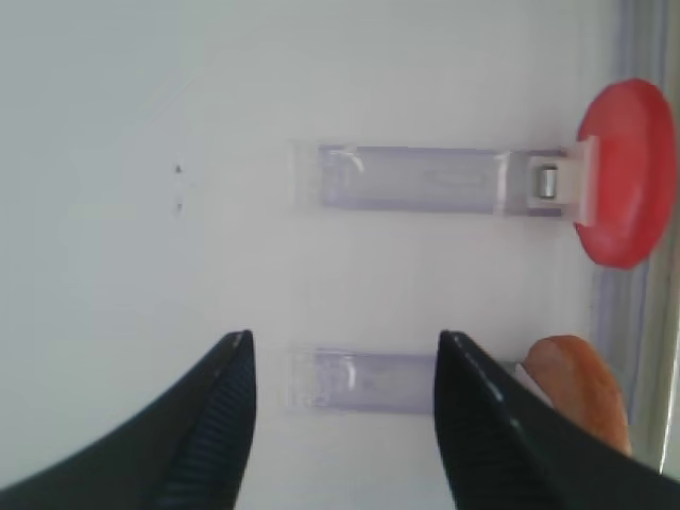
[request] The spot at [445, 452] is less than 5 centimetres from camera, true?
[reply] no
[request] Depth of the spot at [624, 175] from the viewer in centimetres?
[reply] 21.3 centimetres
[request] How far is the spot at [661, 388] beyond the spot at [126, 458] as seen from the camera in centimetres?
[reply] 21.2 centimetres
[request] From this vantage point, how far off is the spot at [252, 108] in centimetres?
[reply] 28.2 centimetres
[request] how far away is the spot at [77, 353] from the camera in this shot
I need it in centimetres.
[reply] 30.1 centimetres
